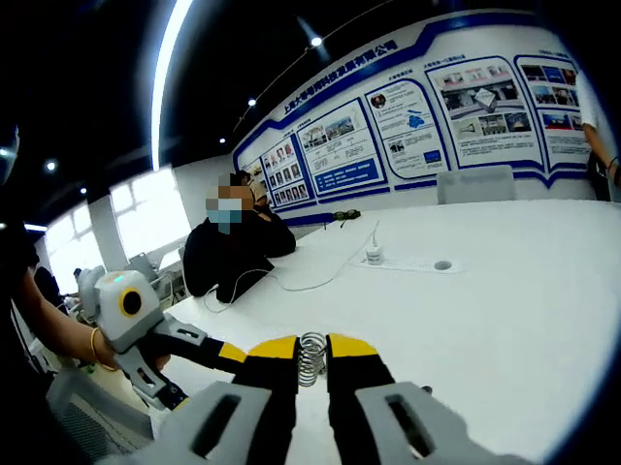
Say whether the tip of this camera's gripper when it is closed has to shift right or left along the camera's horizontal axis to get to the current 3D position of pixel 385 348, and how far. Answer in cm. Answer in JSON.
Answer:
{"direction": "right", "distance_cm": 9.4}

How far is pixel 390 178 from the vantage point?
84.36 inches

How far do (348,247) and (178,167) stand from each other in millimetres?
4806

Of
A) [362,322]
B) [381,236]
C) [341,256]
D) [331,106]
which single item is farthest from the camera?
[331,106]

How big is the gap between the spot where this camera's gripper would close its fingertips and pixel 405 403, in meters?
0.086

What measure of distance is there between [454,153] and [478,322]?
76.80 inches

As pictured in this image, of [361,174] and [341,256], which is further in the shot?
[361,174]

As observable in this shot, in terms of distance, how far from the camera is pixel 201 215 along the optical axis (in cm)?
420.3

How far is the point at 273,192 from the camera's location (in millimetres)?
3851

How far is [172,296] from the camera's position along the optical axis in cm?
170.7

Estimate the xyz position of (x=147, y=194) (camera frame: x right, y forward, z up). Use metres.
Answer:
(-3.699, 3.323, 1.009)

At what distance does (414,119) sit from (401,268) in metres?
1.928

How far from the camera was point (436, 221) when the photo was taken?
2.131 ft

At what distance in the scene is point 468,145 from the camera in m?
1.351

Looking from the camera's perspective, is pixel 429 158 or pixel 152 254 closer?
pixel 429 158

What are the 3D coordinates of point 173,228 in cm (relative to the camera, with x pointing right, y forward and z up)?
(-313.9, 377.4, 25.7)

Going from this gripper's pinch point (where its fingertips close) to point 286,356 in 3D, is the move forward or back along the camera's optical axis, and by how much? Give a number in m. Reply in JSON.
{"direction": "back", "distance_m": 0.048}

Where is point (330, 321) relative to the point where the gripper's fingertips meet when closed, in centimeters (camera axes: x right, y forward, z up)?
(2.5, 21.3, -8.2)

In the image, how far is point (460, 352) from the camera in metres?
0.175

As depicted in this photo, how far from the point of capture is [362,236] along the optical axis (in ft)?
2.444

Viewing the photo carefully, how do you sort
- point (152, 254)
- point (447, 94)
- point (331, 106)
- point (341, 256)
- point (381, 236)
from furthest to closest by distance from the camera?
point (152, 254) → point (331, 106) → point (447, 94) → point (381, 236) → point (341, 256)

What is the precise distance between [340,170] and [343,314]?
249.2cm

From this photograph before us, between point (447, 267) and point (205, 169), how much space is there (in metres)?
5.123

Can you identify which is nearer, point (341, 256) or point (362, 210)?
point (341, 256)

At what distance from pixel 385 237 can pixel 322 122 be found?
235.8 centimetres

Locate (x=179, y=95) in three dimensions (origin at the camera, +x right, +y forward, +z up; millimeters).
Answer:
(-2022, 1989, 2183)

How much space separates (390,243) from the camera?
0.596 meters
